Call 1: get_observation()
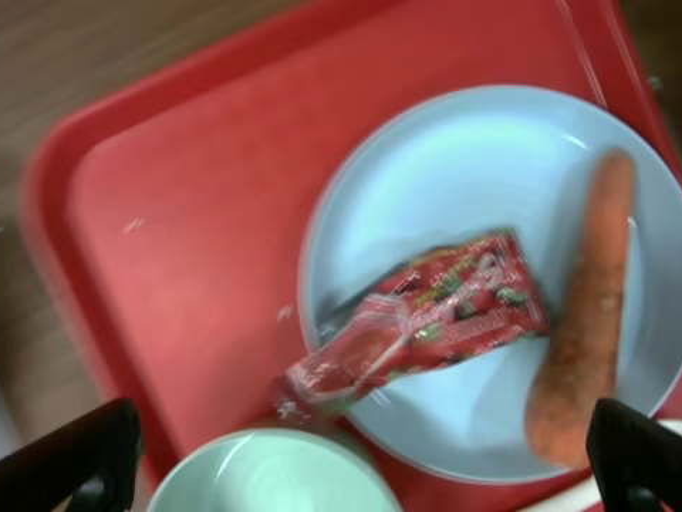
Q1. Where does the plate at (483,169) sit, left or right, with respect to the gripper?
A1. right

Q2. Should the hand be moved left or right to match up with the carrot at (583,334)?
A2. right

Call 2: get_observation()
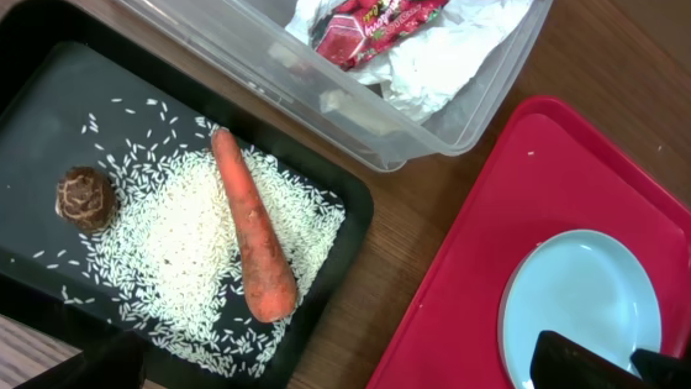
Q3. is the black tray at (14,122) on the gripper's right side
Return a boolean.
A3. false

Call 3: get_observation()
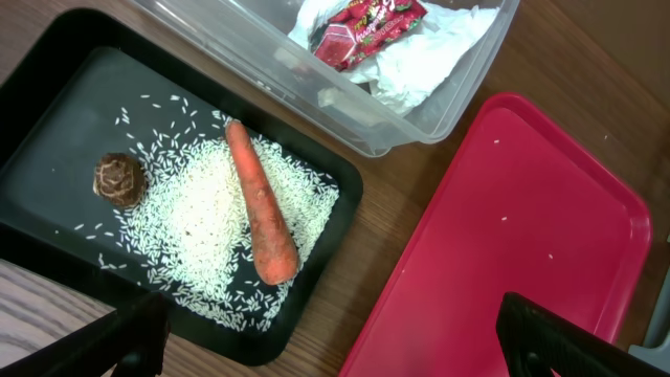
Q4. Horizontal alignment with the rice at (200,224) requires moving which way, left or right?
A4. left

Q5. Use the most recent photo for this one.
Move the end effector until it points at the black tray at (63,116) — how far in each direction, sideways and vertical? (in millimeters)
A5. left by 221 mm, up by 5 mm

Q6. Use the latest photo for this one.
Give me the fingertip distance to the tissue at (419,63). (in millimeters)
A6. around 269 mm

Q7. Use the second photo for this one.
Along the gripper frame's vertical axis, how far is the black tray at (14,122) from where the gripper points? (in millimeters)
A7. up by 6 mm

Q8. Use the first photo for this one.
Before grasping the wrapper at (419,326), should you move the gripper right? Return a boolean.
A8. true

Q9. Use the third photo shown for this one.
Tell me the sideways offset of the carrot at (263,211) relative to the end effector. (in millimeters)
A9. left by 60 mm

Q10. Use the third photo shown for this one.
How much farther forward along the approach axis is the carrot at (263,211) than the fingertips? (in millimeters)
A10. around 177 mm

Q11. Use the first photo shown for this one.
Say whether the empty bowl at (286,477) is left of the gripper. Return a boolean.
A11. true

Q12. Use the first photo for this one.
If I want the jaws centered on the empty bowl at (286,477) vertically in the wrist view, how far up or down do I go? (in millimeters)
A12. down by 139 mm

